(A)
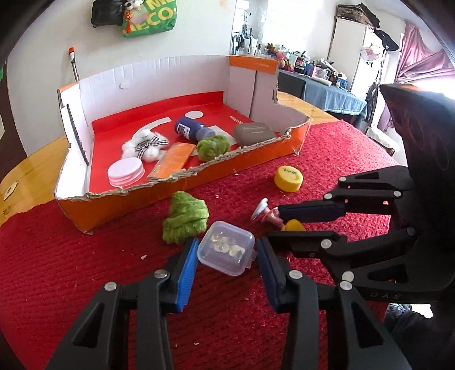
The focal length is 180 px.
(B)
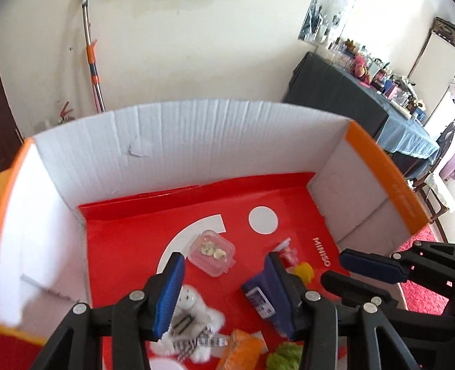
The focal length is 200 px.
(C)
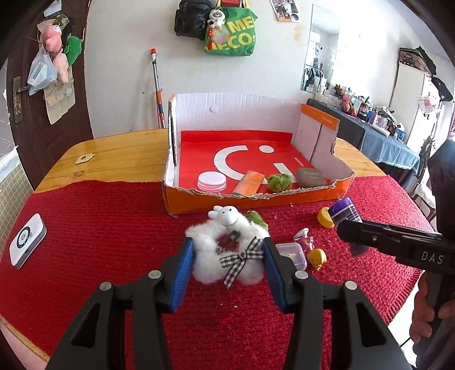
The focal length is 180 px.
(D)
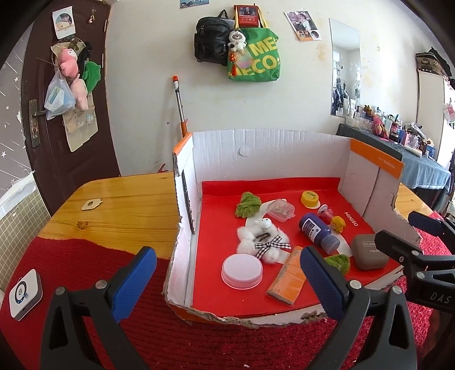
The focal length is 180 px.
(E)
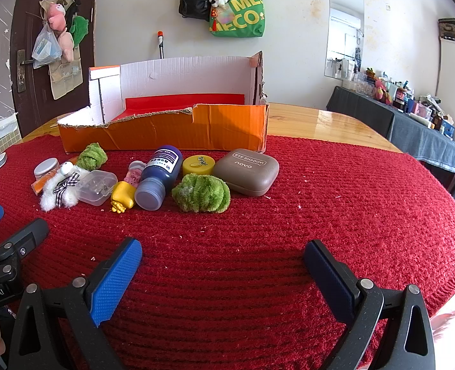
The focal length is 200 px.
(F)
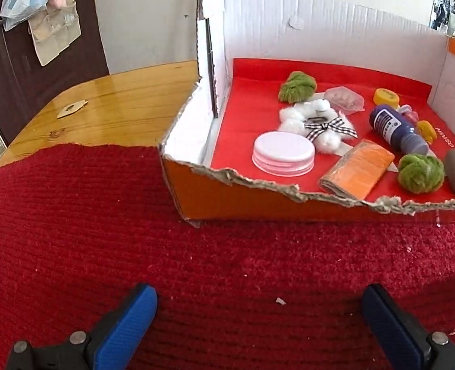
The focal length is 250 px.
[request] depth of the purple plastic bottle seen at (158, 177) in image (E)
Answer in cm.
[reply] 13.7 centimetres
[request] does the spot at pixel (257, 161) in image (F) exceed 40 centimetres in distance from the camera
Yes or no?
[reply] No
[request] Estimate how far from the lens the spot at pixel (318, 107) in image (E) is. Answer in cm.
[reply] 123.2 centimetres
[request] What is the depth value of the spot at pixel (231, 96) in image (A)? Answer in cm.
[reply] 30.2 centimetres
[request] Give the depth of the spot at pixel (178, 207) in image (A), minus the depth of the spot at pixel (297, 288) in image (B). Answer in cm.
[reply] 4.1 centimetres
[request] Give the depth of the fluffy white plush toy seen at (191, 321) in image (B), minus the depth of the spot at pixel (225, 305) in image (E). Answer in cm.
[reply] 4.0 centimetres
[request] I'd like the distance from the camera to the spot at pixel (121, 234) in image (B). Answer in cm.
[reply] 16.5 centimetres
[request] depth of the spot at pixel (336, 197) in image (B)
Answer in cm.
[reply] 20.8 centimetres
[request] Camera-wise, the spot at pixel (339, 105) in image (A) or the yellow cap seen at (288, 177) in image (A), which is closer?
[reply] The yellow cap seen at (288, 177) in image (A)
